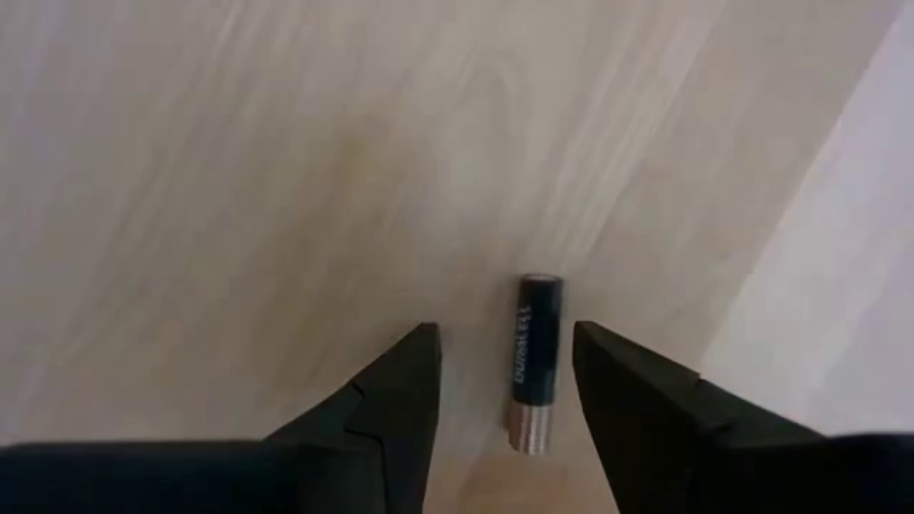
fingertip-to-battery at <540, 287> displacement: 6 millimeters right, 16 millimeters up, 8 millimeters back
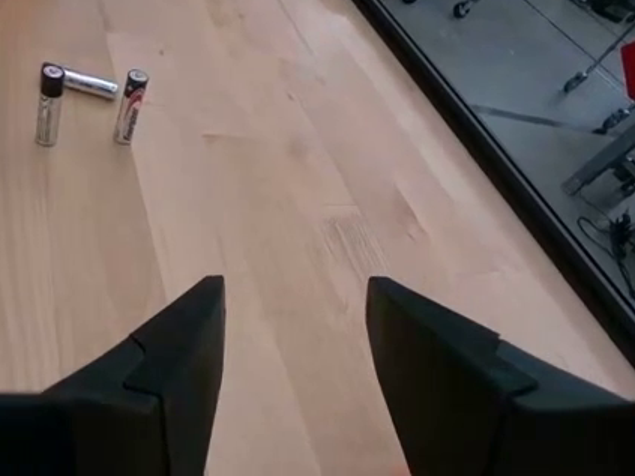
fingertip-to-silvery battery at <53, 72> displacement: 97 millimeters left, 37 millimeters up, 122 millimeters forward
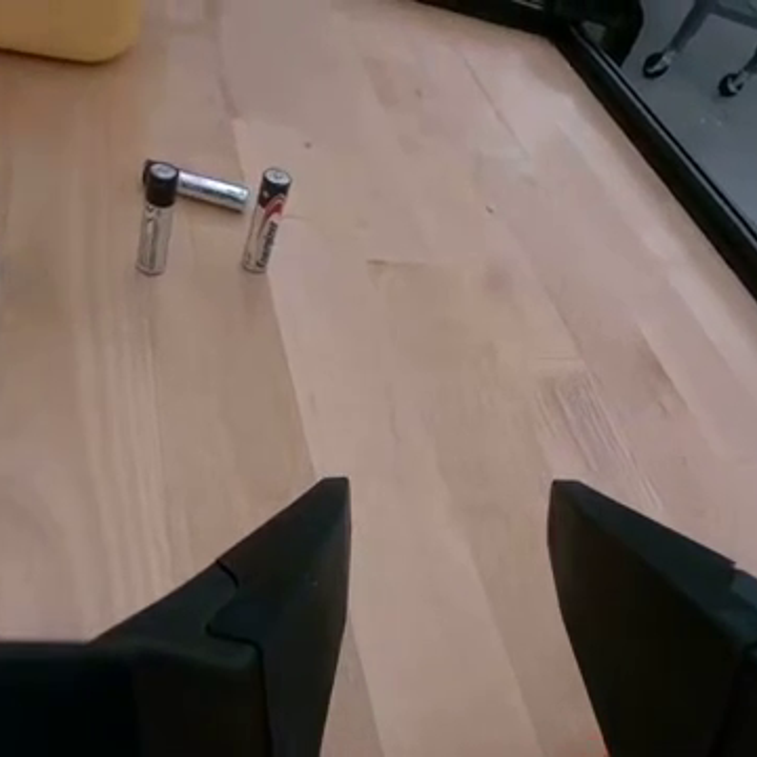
fingertip-to-silvery battery at <162, 175> displacement: 82 millimeters left, 41 millimeters up, 126 millimeters forward
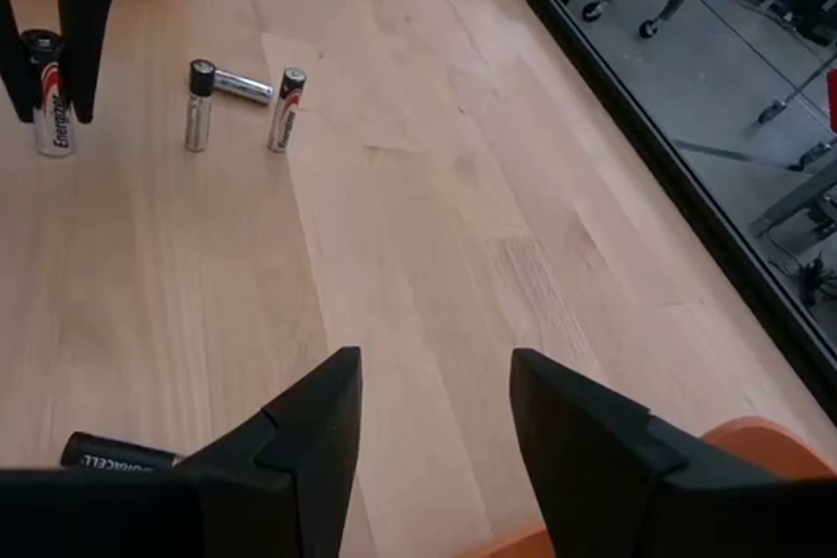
fingertip-to-battery at <294, 81> displacement: 53 millimeters left, 57 millimeters up, 143 millimeters forward
